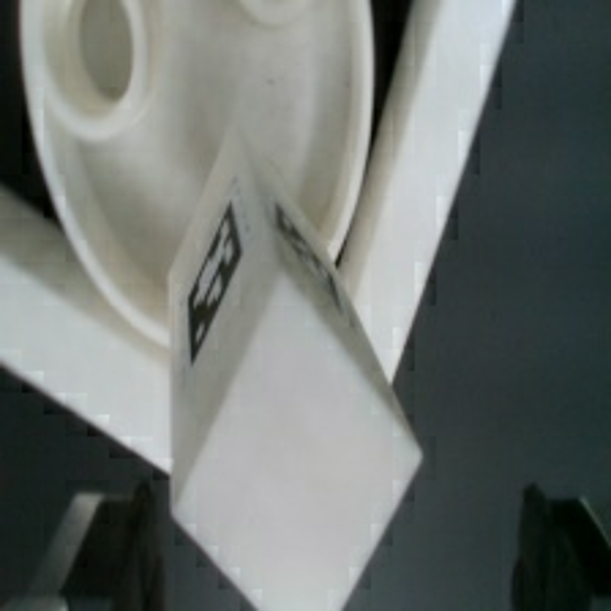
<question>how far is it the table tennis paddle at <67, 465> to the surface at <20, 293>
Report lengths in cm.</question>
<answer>table tennis paddle not found</answer>
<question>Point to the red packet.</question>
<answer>not found</answer>
<question>Can you see the seat?</question>
<answer>yep</answer>
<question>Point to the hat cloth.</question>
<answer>not visible</answer>
